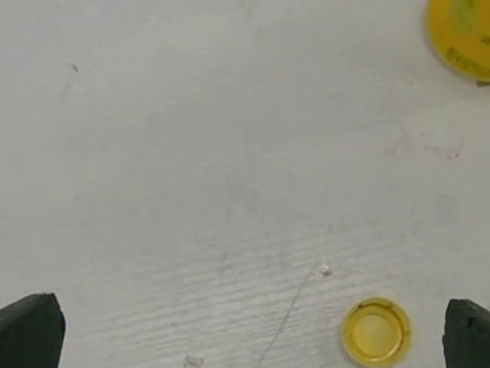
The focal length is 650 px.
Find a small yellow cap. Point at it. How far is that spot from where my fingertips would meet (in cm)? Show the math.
Where the fingertips would meet: at (250, 311), depth ~ 14.9 cm
Small yellow cap: at (375, 325), depth ~ 28.8 cm
Forward = object depth - fingertip depth = 28.8 - 14.9 = 13.9 cm
Right of the fingertips ~ 5.1 cm
Down from the fingertips ~ 2.2 cm
Total distance = sqrt(forward**2 + right**2 + down**2) = sqrt(13.9**2 + 5.1**2 + 2.2**2) = 15.0 cm
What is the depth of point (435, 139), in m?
0.310
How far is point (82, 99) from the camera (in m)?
0.314
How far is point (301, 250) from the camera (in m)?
0.298
